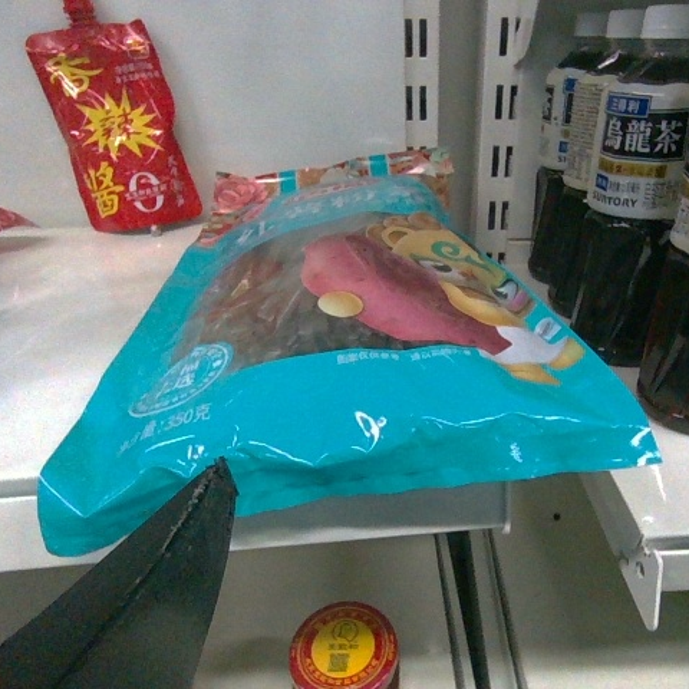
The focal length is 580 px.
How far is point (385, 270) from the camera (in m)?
0.273
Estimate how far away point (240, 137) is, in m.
0.484
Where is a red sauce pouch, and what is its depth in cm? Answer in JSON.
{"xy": [114, 121], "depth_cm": 45.0}
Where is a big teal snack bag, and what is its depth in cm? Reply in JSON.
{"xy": [362, 389], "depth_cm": 20.3}
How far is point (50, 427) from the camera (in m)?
0.262
